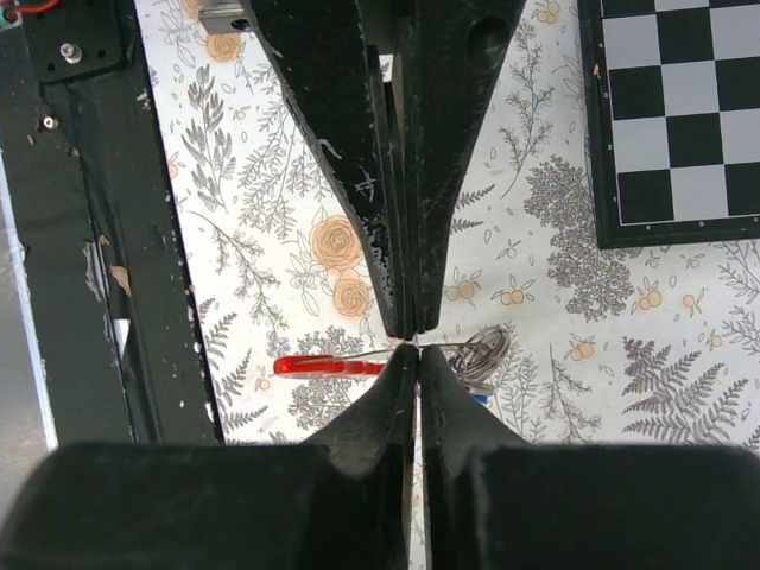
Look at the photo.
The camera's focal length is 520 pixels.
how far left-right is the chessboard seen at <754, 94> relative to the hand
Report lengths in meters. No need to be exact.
Maybe 0.22 meters to the right.
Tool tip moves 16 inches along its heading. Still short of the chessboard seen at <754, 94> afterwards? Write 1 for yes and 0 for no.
0
